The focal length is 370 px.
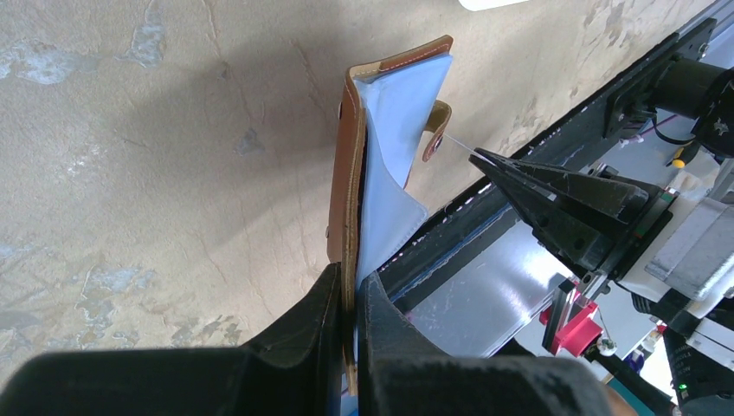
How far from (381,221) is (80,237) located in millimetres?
170

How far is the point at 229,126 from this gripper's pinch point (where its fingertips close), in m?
0.114

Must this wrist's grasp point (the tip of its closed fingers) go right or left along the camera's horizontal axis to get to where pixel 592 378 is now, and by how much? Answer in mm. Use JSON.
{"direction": "right", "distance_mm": 27}

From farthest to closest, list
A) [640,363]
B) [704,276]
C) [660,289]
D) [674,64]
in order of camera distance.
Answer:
[640,363] > [674,64] > [660,289] > [704,276]

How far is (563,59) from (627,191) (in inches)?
7.69

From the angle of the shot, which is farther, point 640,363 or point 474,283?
point 640,363

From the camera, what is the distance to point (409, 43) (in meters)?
0.241

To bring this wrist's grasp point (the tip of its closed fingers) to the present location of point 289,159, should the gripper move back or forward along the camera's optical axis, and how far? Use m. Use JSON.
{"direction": "forward", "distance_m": 0.090}

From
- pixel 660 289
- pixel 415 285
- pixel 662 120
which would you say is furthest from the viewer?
pixel 662 120

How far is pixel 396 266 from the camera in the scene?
1.258 ft

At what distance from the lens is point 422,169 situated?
0.323m

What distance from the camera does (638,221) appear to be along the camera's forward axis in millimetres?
211

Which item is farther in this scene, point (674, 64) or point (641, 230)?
point (674, 64)

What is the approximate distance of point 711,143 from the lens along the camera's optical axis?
0.428 meters

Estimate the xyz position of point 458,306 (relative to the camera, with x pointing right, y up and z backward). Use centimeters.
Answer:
(12.4, -13.7, -53.8)

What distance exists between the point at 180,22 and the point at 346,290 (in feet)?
0.466

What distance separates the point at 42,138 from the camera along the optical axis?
15.9 cm

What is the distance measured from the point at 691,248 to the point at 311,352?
0.624 feet

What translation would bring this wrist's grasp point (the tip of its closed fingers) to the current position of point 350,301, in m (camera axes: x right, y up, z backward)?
(0.001, -0.003, 0.036)

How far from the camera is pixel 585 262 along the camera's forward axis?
0.219 m

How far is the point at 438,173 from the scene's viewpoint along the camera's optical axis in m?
0.341

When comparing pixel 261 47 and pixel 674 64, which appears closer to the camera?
pixel 261 47

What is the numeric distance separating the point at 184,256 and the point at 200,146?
0.076 m

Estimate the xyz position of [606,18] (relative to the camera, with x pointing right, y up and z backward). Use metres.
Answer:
(0.225, 0.185, -0.355)

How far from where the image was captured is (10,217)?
0.169 meters

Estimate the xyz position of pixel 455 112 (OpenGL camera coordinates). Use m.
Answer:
(0.068, 0.081, -0.305)

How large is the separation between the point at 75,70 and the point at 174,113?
1.61 inches
